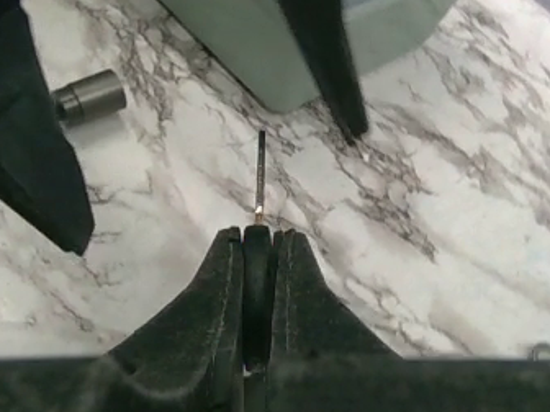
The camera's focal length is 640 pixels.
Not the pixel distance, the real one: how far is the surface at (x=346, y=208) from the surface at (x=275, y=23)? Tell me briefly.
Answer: Straight line: 5.2 inches.
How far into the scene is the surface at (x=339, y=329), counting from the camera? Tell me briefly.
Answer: 3.5 inches, roughly.
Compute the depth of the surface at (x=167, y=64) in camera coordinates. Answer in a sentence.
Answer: I'd say 18.7 inches.
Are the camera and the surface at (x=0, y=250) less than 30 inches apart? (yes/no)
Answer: yes
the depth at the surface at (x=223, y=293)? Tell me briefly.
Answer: 4.2 inches from the camera.
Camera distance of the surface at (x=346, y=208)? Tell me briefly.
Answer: 17.3 inches, roughly.
